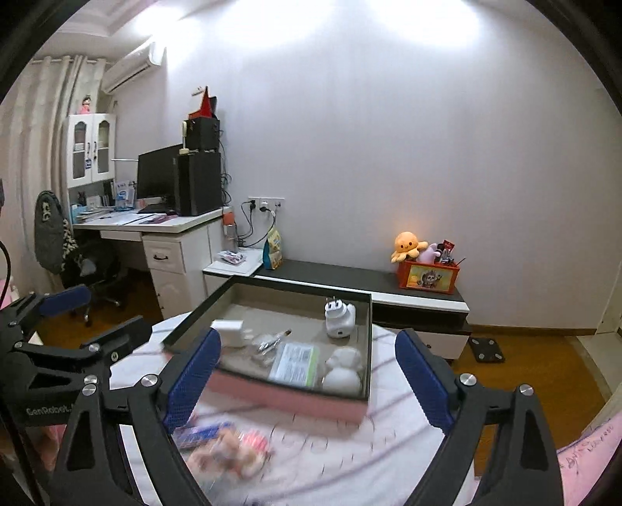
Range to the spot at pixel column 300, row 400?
Somewhere near 23.4 cm.
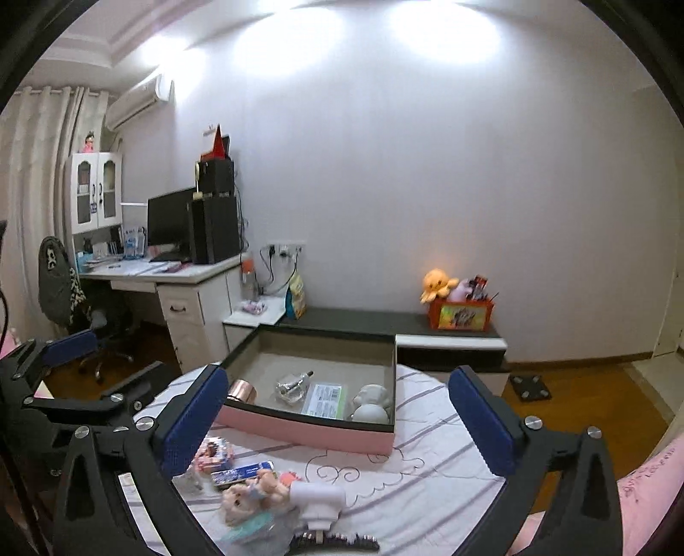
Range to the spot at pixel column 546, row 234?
Somewhere near 113.2 cm.
